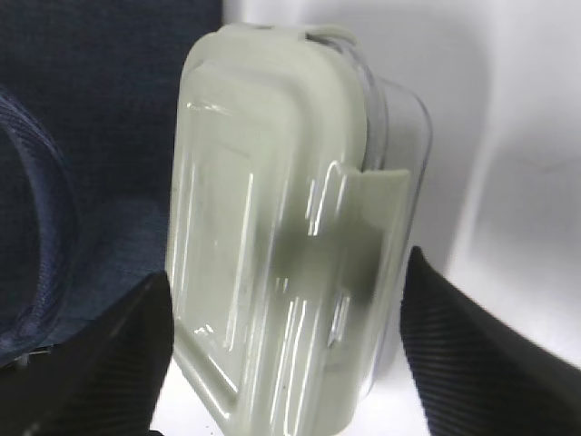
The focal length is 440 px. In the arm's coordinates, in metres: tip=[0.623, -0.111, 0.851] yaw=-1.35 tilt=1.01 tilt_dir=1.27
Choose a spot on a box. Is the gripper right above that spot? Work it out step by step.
Box: at (282, 272)
Going straight down, the gripper lands at: (303, 292)
Offset right in the image ~ -0.007 m
Offset up in the image ~ 0.005 m
Image right, in the arm's axes = (cos(yaw), sin(yaw)) = (cos(-1.35), sin(-1.35)) = (0.219, -0.976)
Image up, in the arm's axes = (-sin(yaw), cos(yaw)) = (0.976, 0.219)
Move = offset right * image right + offset up * image up = -0.007 * (0.219, -0.976) + 0.005 * (0.976, 0.219) = (0.003, 0.008) m
Goal = tip + move = (0.623, -0.111) + (0.003, 0.008) = (0.626, -0.103) m
Distance to move = sqrt(0.003**2 + 0.008**2) = 0.009 m
Lined up (within 0.02 m)? 0.009 < 0.02, so yes
